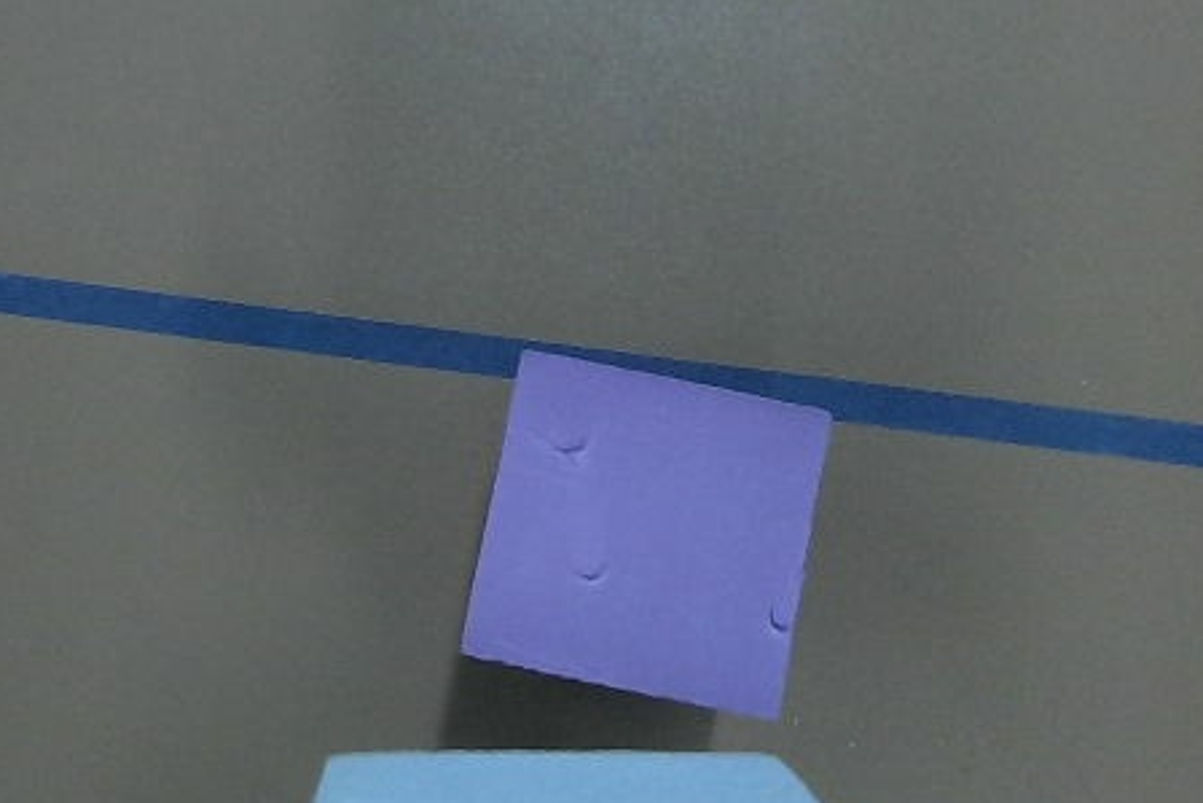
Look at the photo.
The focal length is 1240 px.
object width the purple block: 6.0 centimeters
the purple block camera depth: 23.6 centimeters
